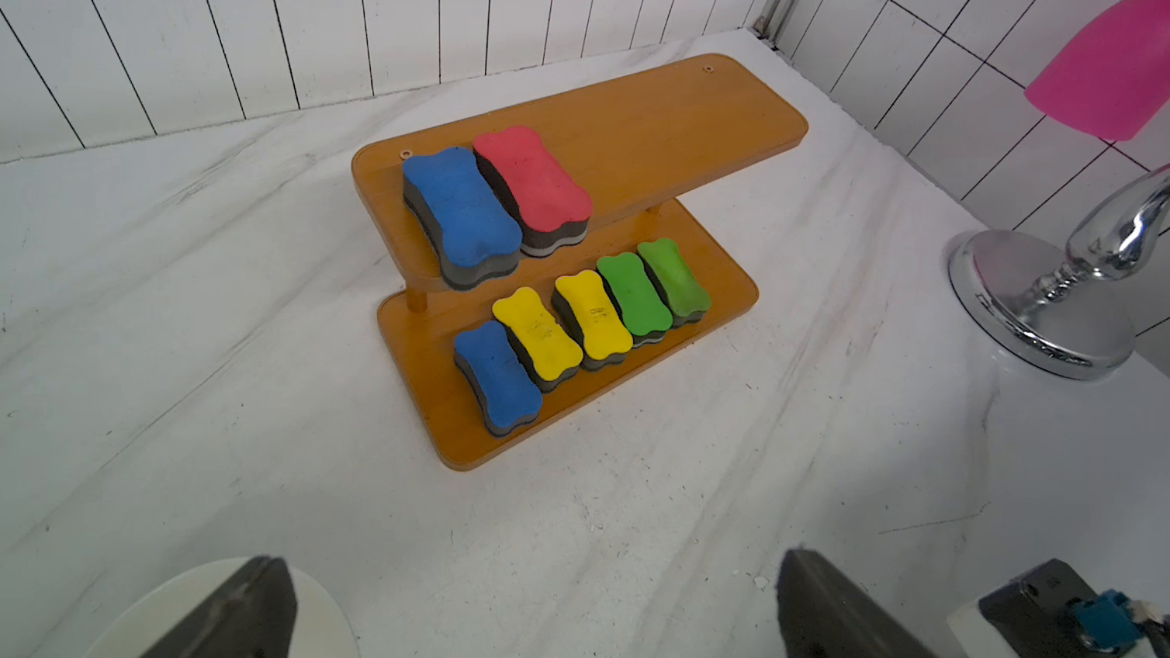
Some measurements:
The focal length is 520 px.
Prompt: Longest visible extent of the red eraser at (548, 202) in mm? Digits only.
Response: 68

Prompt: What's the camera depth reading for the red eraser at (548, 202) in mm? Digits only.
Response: 248

